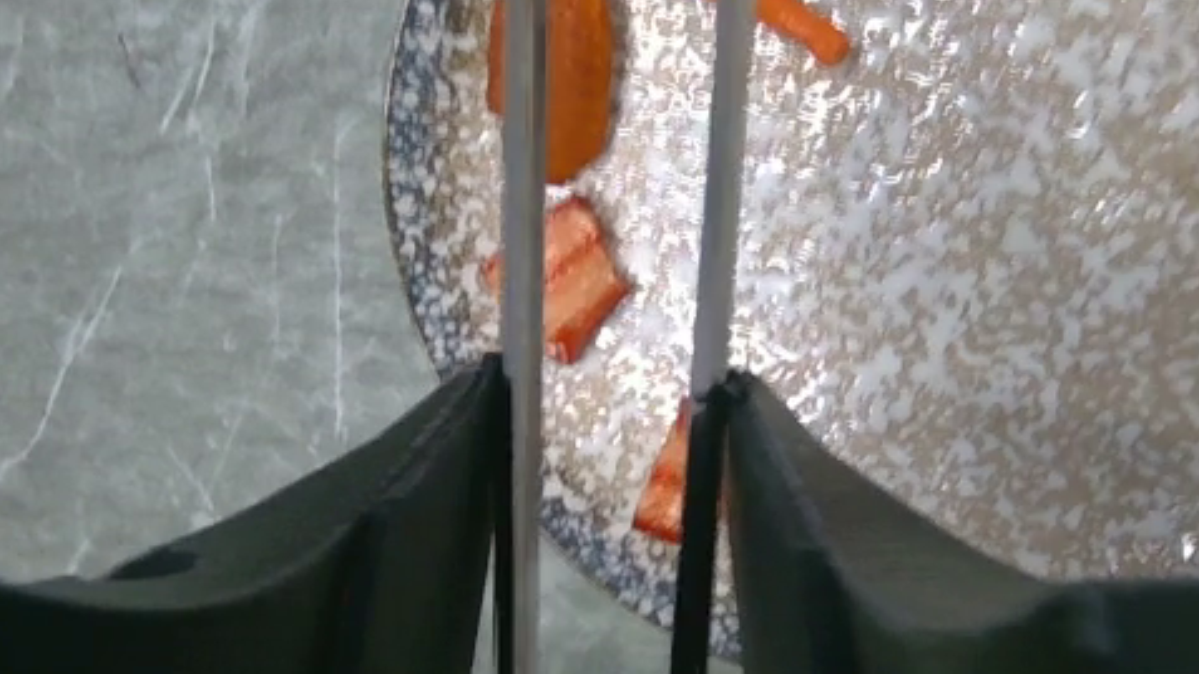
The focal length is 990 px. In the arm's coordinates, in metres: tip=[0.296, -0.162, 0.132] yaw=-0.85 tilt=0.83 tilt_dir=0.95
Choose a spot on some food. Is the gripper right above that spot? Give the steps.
Food: pixel (569, 64)
Spot straight below the gripper: (736, 308)
Gap right in the picture ≈ -0.042 m
Gap up in the picture ≈ 0.062 m
Picture right, in the arm's axes = (cos(yaw), sin(yaw)) = (cos(-0.85), sin(-0.85)) = (0.660, -0.751)
Picture up, in the arm's axes = (-sin(yaw), cos(yaw)) = (0.751, 0.660)
Move = gap right × picture right + gap up × picture up = -0.042 × (0.660, -0.751) + 0.062 × (0.751, 0.660) = (0.019, 0.072) m
New position = tip + move = (0.296, -0.162) + (0.019, 0.072) = (0.315, -0.090) m
Distance to move = √(0.019² + 0.072²) = 0.074 m
Lined up (within 0.02 m)? 0.074 ≥ 0.02, so no
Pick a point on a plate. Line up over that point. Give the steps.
Plate: pixel (1059, 215)
Spot straight below the gripper: (736, 308)
Gap right in the picture ≈ 0.078 m
Gap up in the picture ≈ 0.026 m
Picture right, in the arm's axes = (cos(yaw), sin(yaw)) = (cos(-0.85), sin(-0.85)) = (0.660, -0.751)
Picture up, in the arm's axes = (-sin(yaw), cos(yaw)) = (0.751, 0.660)
Move = gap right × picture right + gap up × picture up = 0.078 × (0.660, -0.751) + 0.026 × (0.751, 0.660) = (0.071, -0.041) m
New position = tip + move = (0.296, -0.162) + (0.071, -0.041) = (0.367, -0.203) m
Distance to move = √(0.071² + (-0.041)²) = 0.082 m
Lined up before the move (within 0.02 m)? 0.082 ≥ 0.02, so no
